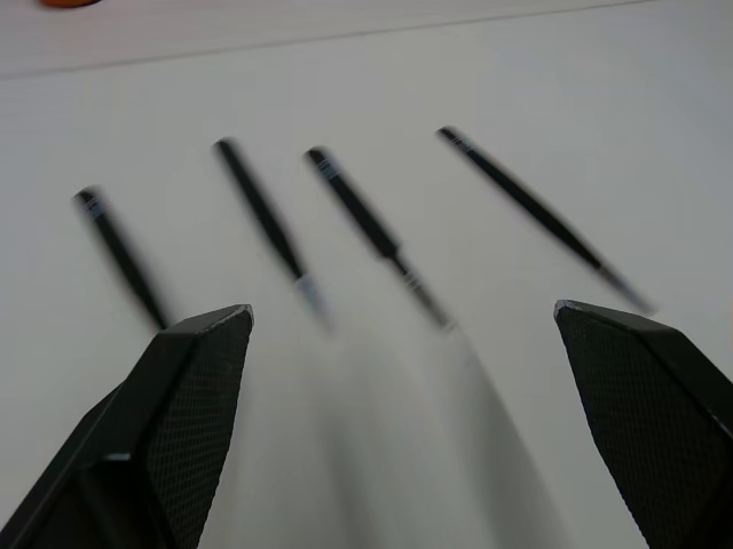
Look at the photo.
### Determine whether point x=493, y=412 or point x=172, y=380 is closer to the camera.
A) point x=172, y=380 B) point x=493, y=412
A)

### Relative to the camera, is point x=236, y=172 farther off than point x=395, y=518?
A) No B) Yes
B)

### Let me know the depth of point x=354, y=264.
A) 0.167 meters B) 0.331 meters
A)

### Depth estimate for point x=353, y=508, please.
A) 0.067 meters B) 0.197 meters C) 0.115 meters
C)

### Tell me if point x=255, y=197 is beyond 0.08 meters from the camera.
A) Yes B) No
A)

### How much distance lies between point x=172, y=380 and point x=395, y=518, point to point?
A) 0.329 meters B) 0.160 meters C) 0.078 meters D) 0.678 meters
C)

